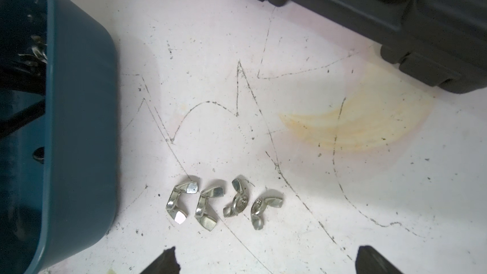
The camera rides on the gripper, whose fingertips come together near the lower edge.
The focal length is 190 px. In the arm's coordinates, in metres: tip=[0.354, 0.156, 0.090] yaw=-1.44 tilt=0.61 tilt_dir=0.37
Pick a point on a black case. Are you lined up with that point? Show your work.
Black case: pixel (460, 32)
Going straight down, the gripper lands at: (281, 221)
Error right in the image ≈ 0.102 m
Error up in the image ≈ 0.109 m
Image right, in the arm's axes = (cos(yaw), sin(yaw)) = (cos(-1.44), sin(-1.44)) = (0.130, -0.991)
Image up, in the arm's axes = (-sin(yaw), cos(yaw)) = (0.991, 0.130)
Move = error right × image right + error up × image up = 0.102 × (0.130, -0.991) + 0.109 × (0.991, 0.130) = (0.121, -0.087) m
New position = tip + move = (0.354, 0.156) + (0.121, -0.087) = (0.475, 0.069) m
Distance to move = √(0.121² + (-0.087)²) = 0.149 m
Lined up (within 0.02 m)? 0.149 ≥ 0.02, so no
